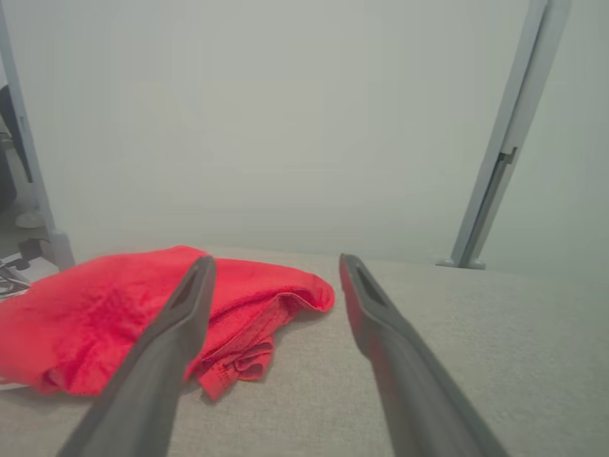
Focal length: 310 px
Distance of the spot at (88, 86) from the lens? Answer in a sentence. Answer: The spot at (88, 86) sits about 575 millimetres away.
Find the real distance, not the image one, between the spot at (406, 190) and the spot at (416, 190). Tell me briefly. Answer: roughly 20 millimetres
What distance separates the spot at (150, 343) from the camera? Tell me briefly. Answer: Roughly 68 millimetres from the viewpoint.
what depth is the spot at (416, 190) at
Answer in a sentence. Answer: The depth is 681 millimetres.
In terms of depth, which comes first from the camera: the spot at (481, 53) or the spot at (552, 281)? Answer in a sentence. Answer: The nearer one is the spot at (552, 281).
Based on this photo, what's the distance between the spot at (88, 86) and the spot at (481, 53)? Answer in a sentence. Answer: It comes to 745 millimetres.
